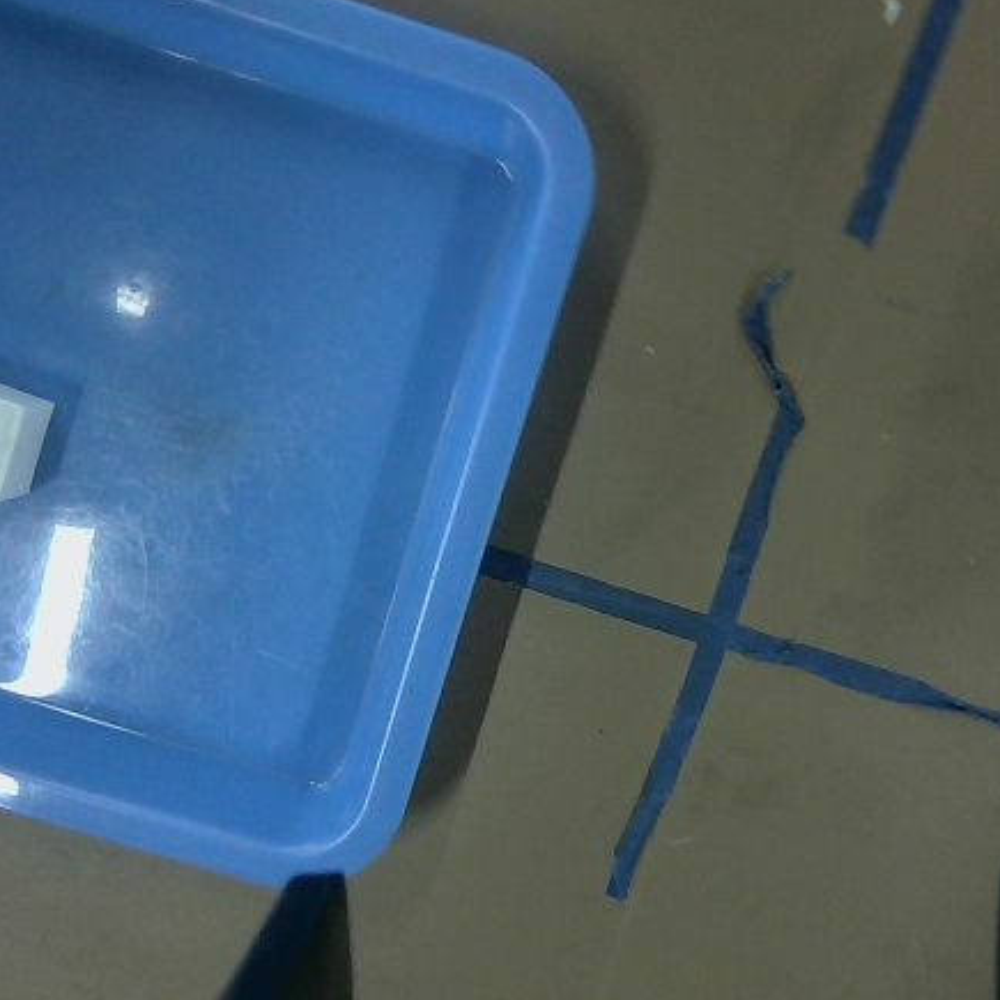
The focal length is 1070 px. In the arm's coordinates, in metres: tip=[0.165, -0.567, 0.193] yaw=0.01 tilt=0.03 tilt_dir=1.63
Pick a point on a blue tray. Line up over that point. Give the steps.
Blue tray: at (249, 217)
Spot straight below the gripper: (627, 629)
Gap right in the picture ≈ -0.117 m
Gap up in the picture ≈ 0.136 m
Picture right, in the arm's axes = (cos(yaw), sin(yaw)) = (cos(0.01), sin(0.01)) = (1.000, 0.010)
Picture up, in the arm's axes = (-sin(yaw), cos(yaw)) = (-0.010, 1.000)
Move = gap right × picture right + gap up × picture up = -0.117 × (1.000, 0.010) + 0.136 × (-0.010, 1.000) = (-0.118, 0.135) m
Target = tip + move = (0.165, -0.567) + (-0.118, 0.135) = (0.047, -0.432) m
Length of the move = √((-0.118)² + 0.135²) = 0.179 m
Lined up already (within 0.02 m)? 0.179 ≥ 0.02, so no
